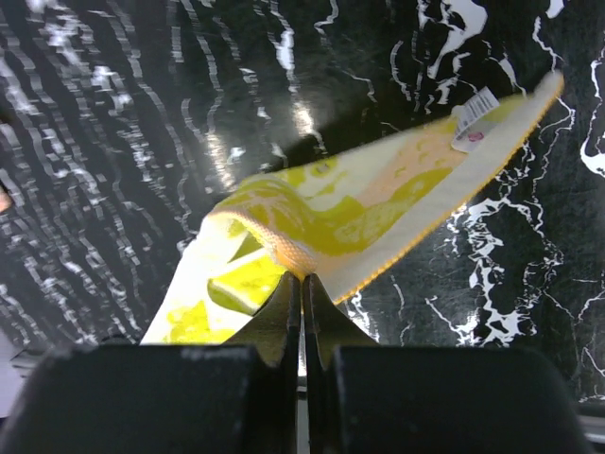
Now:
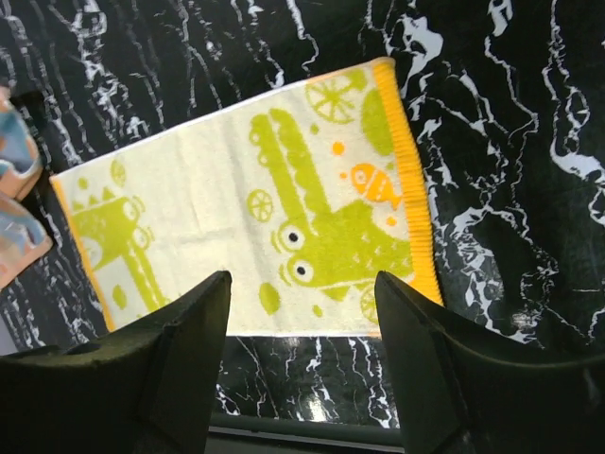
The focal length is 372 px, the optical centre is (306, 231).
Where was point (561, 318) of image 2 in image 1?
[557, 302]
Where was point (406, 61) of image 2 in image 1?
[441, 35]
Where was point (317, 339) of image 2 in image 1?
hidden
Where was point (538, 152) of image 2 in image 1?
[567, 150]
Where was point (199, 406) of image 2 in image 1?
on the gripper
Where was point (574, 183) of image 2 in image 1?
[597, 184]
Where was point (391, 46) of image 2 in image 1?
[426, 16]
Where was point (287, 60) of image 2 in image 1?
[297, 17]
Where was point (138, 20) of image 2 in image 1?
out of view
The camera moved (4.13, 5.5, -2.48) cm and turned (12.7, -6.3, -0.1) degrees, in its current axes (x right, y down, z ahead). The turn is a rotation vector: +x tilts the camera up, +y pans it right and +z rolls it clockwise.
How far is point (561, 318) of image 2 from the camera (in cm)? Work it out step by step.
In image 1: (557, 302)
Lens distortion: small
Without the rotation = (557, 302) rotated by (-12.7, 6.3, 0.1) degrees = (644, 405)
Disparity in y = 405 - 318 = 87 px
Pixels from centre = 405 - 231 = 174 px
Depth = (focal length × move down - pixels from centre × move ahead) / disparity = (372 × 5.5 - 174 × (-2.48)) / 87 = (2046 - (-431.52)) / 87 = 2477.52 / 87 = 28.5 cm
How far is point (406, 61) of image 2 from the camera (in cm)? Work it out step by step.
In image 1: (441, 35)
Lens distortion: small
Without the rotation = (441, 35) rotated by (-12.7, 6.3, 0.1) degrees = (476, 125)
Disparity in x = 476 - 406 = 70 px
Pixels from centre = 476 - 306 = 170 px
Depth = (focal length × move right - pixels from centre × move ahead) / disparity = (372 × 4.13 - 170 × (-2.48)) / 70 = (1536.36 - (-421.6)) / 70 = 1957.96 / 70 = 28.0 cm
